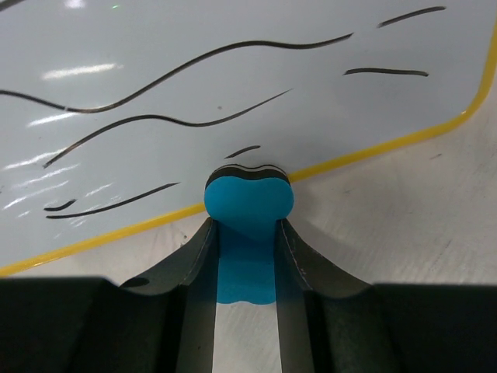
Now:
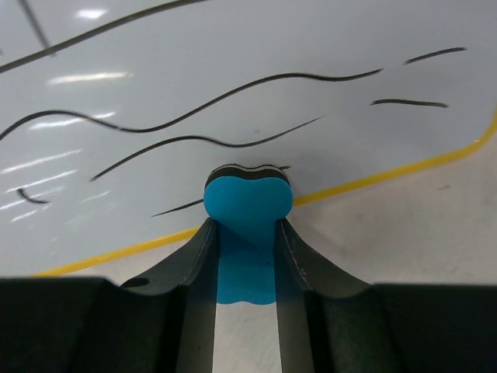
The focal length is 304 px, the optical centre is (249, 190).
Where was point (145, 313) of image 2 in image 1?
on the gripper
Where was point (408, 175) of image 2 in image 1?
[397, 148]
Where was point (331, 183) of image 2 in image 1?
[318, 161]
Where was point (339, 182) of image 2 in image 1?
[327, 159]
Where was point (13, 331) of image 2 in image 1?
on the gripper
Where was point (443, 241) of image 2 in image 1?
[435, 213]
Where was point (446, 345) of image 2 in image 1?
on the gripper
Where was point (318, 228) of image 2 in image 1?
[306, 208]
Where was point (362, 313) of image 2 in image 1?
on the gripper
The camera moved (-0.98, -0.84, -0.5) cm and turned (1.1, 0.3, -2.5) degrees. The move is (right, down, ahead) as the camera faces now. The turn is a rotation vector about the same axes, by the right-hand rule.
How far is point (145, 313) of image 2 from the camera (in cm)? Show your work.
Same point in image 1: it moves with the camera, so can't triangulate
Depth by eye ≈ 4.6 cm
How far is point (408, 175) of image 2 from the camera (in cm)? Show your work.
Same point in image 1: (397, 148)
Lens distortion: small
Corrected for the turn = (397, 148) rotated by (-1.1, -0.3, 2.5) degrees = (396, 160)
Disparity in y = 160 - 175 = -15 px
Pixels from centre = 160 - 190 = -30 px
Depth = (focal length × move down - pixels from centre × move ahead) / disparity = (304 × (-0.84) - (-30) × (-0.5)) / (-15) = (-255.36 - 15) / (-15) = -270.36 / (-15) = 18.0 cm
